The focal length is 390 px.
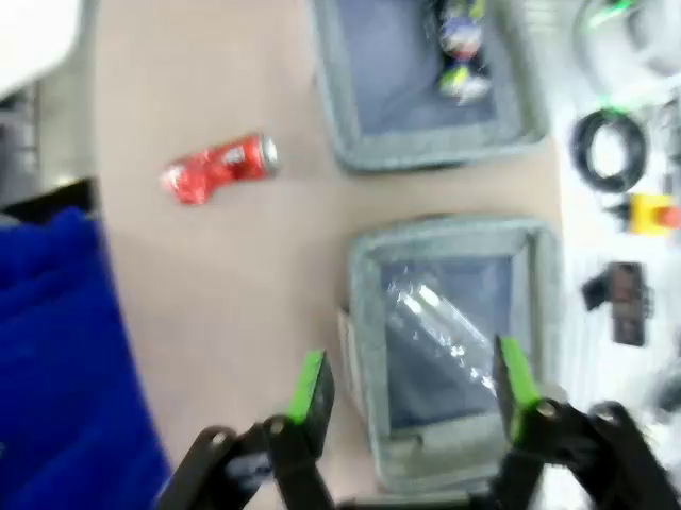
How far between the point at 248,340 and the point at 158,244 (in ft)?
0.535

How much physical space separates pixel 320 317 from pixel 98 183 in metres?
0.334

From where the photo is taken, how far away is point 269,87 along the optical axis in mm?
412

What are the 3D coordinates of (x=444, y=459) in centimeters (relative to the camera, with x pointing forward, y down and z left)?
(42.0, 24.5, -12.8)

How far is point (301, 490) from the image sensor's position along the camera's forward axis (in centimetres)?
7.6

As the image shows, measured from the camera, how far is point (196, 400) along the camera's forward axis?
473mm

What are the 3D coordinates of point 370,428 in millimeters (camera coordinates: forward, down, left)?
(461, 215, -39)

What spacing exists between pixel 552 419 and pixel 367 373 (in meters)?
0.385

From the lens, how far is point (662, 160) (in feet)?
1.704

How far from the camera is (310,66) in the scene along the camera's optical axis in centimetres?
40.6

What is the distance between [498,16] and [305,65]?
0.258 metres

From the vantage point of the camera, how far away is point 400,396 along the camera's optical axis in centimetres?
47.1

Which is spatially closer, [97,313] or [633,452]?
[633,452]

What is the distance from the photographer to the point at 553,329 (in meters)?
0.383

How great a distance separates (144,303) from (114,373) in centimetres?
11.9

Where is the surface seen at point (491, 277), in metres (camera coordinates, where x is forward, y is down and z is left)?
(0.441, 0.021, -0.182)

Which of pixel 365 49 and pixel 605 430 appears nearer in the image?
pixel 605 430

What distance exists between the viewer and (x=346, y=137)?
419 mm

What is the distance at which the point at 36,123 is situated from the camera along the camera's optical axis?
1.156 metres

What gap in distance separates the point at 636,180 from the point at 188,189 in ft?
2.272
